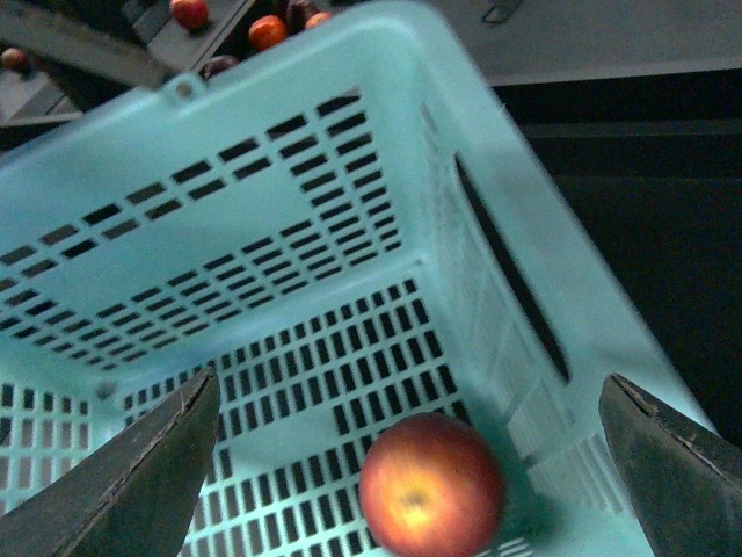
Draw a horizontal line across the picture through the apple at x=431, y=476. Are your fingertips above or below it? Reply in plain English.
The fingertips appear above the apple at x=431, y=476 in the picture.
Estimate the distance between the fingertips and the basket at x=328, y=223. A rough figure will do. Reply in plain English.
The basket at x=328, y=223 is located 23 cm from the end effector's fingertips.
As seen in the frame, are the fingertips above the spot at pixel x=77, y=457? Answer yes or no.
Yes.
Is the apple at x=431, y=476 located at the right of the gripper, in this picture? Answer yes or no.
yes
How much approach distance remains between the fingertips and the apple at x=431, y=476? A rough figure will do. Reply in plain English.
In the gripper's forward direction, the gap from the tips to the apple at x=431, y=476 measures 7 cm.
